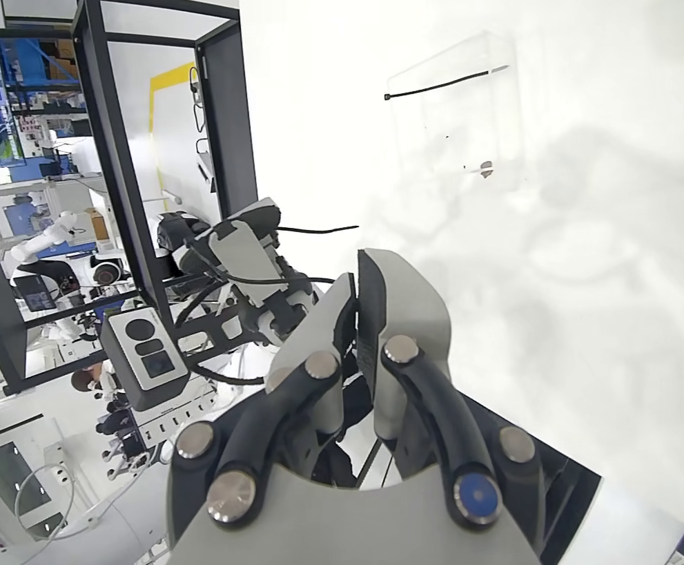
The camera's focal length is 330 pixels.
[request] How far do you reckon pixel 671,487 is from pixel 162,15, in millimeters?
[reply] about 3246 millimeters
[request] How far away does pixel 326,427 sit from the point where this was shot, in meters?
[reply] about 0.088 meters
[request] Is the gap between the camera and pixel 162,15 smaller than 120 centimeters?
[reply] nope
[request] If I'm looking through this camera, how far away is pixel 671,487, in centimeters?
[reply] about 24.0 centimeters
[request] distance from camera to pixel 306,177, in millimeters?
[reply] about 479 millimeters
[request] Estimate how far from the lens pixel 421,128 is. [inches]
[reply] about 12.2 inches
